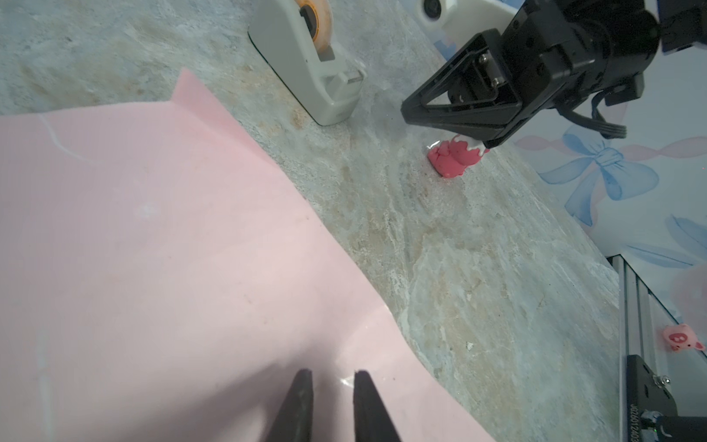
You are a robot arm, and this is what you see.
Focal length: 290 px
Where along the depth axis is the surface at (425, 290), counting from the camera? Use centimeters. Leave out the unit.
25.3

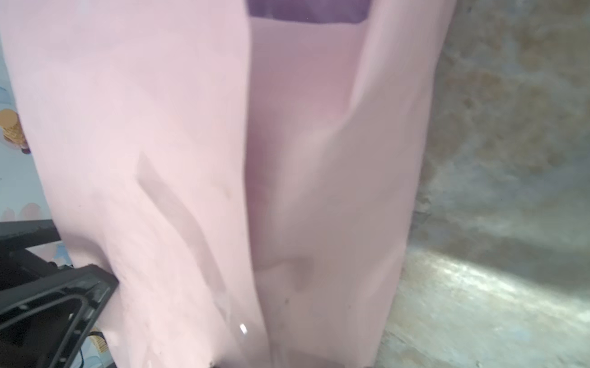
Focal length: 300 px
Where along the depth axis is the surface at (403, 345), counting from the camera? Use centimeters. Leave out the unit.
13.6

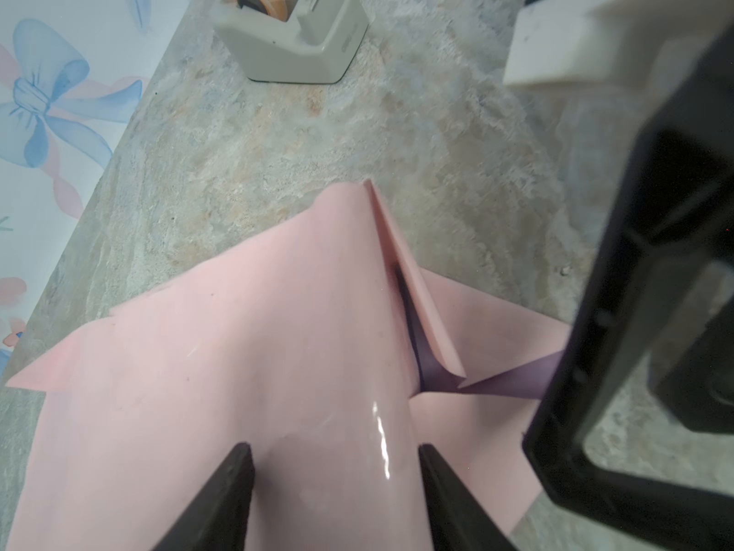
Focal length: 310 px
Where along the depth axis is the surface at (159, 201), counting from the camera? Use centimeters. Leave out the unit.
28.6

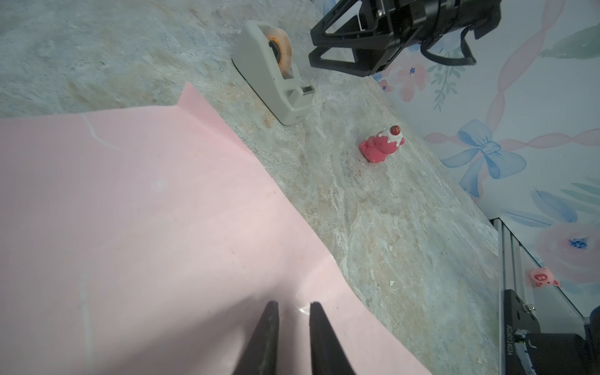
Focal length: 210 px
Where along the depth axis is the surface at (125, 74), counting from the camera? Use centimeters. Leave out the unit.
19.7

